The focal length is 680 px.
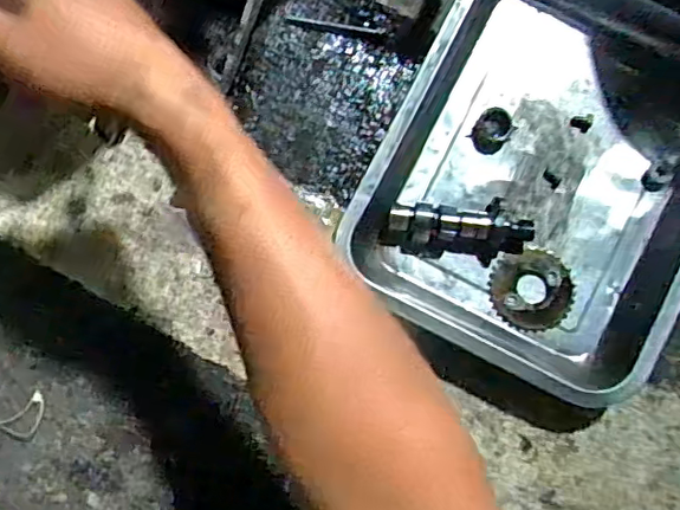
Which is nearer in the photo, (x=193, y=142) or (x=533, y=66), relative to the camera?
(x=193, y=142)

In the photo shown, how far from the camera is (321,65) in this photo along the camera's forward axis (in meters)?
0.545

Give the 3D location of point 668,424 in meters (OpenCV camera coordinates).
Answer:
(0.243, 0.125, 0.513)

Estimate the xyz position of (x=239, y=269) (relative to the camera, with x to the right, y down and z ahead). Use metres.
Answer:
(-0.046, 0.006, 0.311)

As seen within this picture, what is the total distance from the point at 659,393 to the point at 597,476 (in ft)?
0.251

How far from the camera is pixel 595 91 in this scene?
0.531 m

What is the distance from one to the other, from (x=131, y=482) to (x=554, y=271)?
36.9 cm

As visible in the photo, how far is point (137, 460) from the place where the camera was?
0.542 meters

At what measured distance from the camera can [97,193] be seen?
54.3cm

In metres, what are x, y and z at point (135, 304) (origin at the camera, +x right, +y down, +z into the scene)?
(-0.163, 0.039, 0.538)

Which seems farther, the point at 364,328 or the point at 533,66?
the point at 533,66

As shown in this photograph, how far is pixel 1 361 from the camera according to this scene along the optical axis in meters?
0.545

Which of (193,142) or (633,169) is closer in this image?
(193,142)

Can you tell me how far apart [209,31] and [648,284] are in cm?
38.8

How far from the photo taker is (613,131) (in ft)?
1.720

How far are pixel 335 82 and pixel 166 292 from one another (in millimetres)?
217

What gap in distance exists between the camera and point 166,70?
0.992 feet

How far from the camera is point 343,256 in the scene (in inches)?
19.53

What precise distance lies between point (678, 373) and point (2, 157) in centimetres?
55.6

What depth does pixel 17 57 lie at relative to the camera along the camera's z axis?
0.983ft

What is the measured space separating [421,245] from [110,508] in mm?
320
